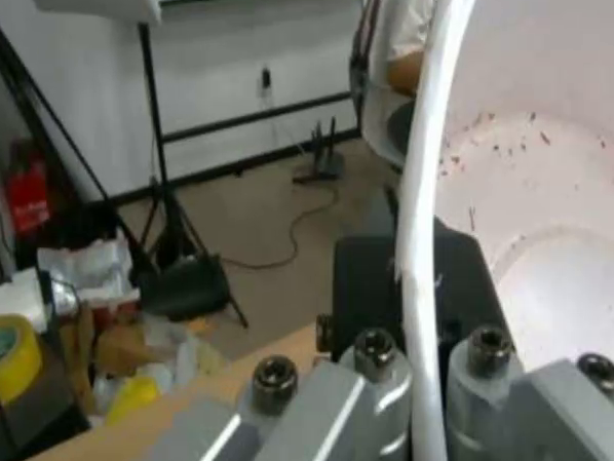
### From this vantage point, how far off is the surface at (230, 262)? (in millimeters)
Roughly 2459 mm from the viewpoint.

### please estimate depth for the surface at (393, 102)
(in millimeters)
Around 1939 mm.

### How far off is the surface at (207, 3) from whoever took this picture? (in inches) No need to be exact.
Estimated at 107 in.

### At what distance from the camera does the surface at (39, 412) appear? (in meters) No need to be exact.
Around 0.84 m.

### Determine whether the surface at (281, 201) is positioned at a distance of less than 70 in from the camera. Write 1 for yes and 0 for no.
0

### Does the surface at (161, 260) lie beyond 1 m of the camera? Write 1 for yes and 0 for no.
1

